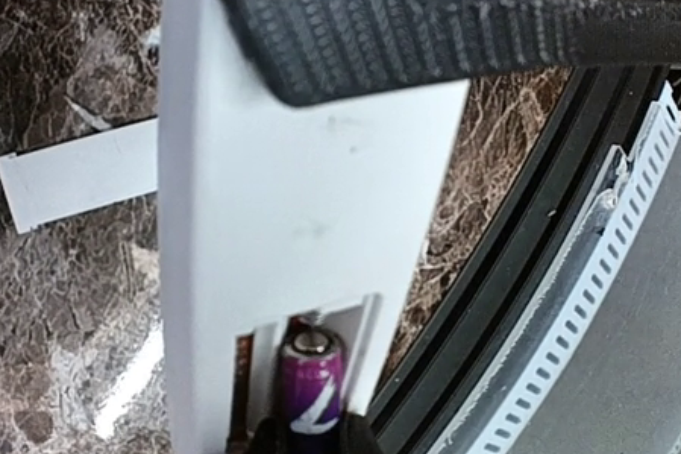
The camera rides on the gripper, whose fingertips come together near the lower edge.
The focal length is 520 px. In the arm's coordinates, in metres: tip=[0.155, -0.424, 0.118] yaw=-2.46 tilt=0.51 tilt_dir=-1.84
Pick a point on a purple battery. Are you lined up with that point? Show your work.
Purple battery: at (313, 380)
Going straight down, the gripper lands at: (315, 437)
Gap right in the image ≈ -0.005 m
Gap up in the image ≈ 0.021 m
Image right, in the arm's axes = (cos(yaw), sin(yaw)) = (cos(-2.46), sin(-2.46)) = (-0.777, -0.630)
Image up, in the arm's axes = (-sin(yaw), cos(yaw)) = (0.630, -0.777)
Move = gap right * image right + gap up * image up = -0.005 * (-0.777, -0.630) + 0.021 * (0.630, -0.777) = (0.017, -0.013) m
Goal = tip + move = (0.155, -0.424) + (0.017, -0.013) = (0.172, -0.437) m
Length of the move = sqrt(0.017^2 + (-0.013)^2) = 0.021 m
Lined up (within 0.02 m)? 0.021 >= 0.02, so no
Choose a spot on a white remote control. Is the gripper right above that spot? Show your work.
White remote control: at (285, 175)
Going straight down, the gripper lands at: (315, 437)
Gap right in the image ≈ -0.014 m
Gap up in the image ≈ 0.057 m
Image right, in the arm's axes = (cos(yaw), sin(yaw)) = (cos(-2.46), sin(-2.46)) = (-0.777, -0.630)
Image up, in the arm's axes = (-sin(yaw), cos(yaw)) = (0.630, -0.777)
Move = gap right * image right + gap up * image up = -0.014 * (-0.777, -0.630) + 0.057 * (0.630, -0.777) = (0.047, -0.035) m
Goal = tip + move = (0.155, -0.424) + (0.047, -0.035) = (0.202, -0.459) m
Length of the move = sqrt(0.047^2 + (-0.035)^2) = 0.059 m
Lined up (within 0.02 m)? 0.059 >= 0.02, so no
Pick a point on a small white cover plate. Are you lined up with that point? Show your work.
Small white cover plate: at (73, 172)
Going straight down, the gripper lands at: (315, 437)
Gap right in the image ≈ -0.041 m
Gap up in the image ≈ 0.043 m
Image right, in the arm's axes = (cos(yaw), sin(yaw)) = (cos(-2.46), sin(-2.46)) = (-0.777, -0.630)
Image up, in the arm's axes = (-sin(yaw), cos(yaw)) = (0.630, -0.777)
Move = gap right * image right + gap up * image up = -0.041 * (-0.777, -0.630) + 0.043 * (0.630, -0.777) = (0.059, -0.008) m
Goal = tip + move = (0.155, -0.424) + (0.059, -0.008) = (0.214, -0.432) m
Length of the move = sqrt(0.059^2 + (-0.008)^2) = 0.060 m
Lined up (within 0.02 m)? 0.060 >= 0.02, so no
